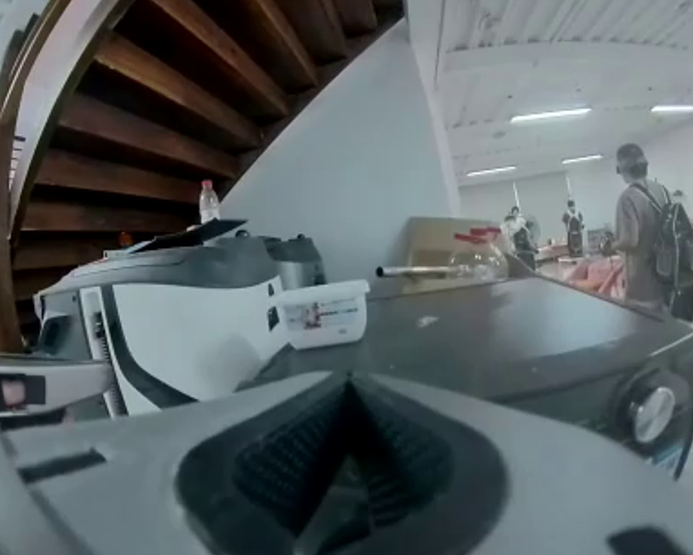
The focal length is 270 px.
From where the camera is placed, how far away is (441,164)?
61.25 inches

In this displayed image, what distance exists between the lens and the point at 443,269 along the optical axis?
3.463 feet

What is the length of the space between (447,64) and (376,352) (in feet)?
8.434

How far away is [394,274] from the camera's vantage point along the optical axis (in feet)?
3.065

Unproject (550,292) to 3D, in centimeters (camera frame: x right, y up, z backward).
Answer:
(41.7, -4.1, -48.6)

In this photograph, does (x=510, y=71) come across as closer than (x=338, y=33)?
No

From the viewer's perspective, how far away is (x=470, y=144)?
3.542m

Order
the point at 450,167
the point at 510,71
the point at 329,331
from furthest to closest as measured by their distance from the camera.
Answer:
the point at 510,71 > the point at 450,167 > the point at 329,331

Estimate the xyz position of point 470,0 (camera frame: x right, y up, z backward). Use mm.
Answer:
(862, 1897, -1235)

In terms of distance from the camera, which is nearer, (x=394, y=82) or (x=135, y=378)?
(x=135, y=378)

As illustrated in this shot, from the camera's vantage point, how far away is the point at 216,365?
0.531m

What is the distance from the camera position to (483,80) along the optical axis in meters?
2.262

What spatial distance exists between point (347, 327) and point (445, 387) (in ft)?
0.694

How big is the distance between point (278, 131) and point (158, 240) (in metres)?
1.310

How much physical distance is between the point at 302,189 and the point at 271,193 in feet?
0.678

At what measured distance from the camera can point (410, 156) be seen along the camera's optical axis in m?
1.567

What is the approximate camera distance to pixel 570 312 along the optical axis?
0.363 metres

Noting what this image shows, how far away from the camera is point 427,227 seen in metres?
1.500

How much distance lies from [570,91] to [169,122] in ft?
13.905

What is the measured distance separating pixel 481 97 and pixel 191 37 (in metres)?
3.131

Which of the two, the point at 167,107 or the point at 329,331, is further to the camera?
the point at 167,107

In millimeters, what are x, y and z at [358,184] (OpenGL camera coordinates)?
(70, 575, -1622)

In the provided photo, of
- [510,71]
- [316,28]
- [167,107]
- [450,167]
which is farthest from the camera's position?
[510,71]
